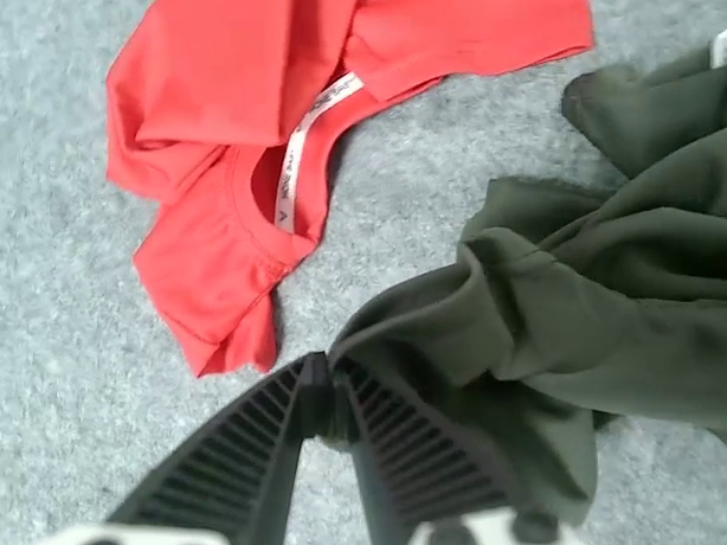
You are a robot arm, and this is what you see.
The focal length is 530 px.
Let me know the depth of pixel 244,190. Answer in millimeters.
About 249 mm
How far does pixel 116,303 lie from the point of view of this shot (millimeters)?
About 307 mm
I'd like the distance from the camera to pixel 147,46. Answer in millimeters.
About 252 mm
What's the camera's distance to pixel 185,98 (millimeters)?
About 243 mm
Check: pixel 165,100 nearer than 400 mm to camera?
Yes
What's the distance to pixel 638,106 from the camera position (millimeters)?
About 199 mm
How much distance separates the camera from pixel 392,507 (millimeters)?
About 84 mm
